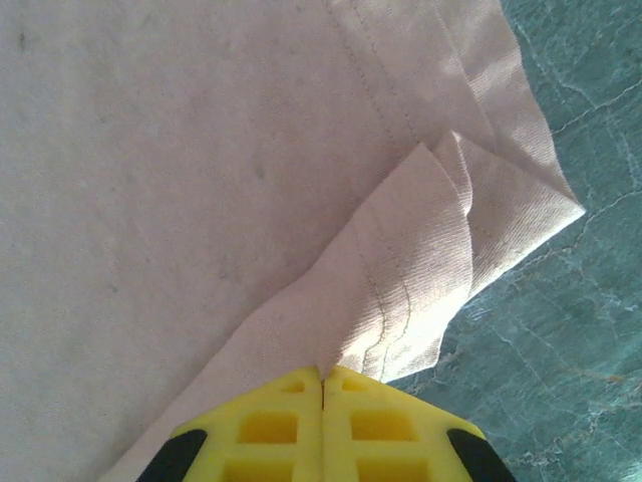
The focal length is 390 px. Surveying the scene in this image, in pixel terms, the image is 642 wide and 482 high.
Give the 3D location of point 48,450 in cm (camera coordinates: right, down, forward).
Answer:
(-9.9, 7.6, 13.9)

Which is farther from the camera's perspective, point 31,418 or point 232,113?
point 31,418

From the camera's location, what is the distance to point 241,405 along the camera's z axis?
0.234 ft

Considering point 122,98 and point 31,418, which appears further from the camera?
point 31,418

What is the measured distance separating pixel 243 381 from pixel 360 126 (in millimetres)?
85

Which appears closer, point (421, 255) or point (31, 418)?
point (421, 255)

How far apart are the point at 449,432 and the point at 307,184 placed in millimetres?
80

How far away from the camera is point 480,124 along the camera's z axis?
115 millimetres

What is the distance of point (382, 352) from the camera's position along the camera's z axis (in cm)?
11.1

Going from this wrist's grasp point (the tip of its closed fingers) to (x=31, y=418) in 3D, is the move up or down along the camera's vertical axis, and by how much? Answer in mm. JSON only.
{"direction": "down", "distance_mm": 28}

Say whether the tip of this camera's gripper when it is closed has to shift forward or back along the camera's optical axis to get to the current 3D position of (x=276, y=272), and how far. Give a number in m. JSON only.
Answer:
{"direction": "forward", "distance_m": 0.033}

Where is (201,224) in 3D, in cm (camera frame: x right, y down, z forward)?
(-3.9, -0.4, 12.3)

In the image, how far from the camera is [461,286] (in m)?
0.10

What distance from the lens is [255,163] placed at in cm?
11.9

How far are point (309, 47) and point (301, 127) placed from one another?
22mm

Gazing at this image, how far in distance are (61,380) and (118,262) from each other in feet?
0.16

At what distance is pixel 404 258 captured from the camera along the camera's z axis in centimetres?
10.1

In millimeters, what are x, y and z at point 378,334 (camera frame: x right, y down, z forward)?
(14, 25, 103)

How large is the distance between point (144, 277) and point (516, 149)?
122 mm

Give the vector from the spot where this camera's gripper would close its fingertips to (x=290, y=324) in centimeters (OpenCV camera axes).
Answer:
(-1.1, -1.0, 2.1)

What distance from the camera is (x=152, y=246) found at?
124 millimetres

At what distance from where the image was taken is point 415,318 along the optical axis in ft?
0.34

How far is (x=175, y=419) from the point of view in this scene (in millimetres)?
131

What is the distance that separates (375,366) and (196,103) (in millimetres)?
94

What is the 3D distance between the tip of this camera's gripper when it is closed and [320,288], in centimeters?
2.8
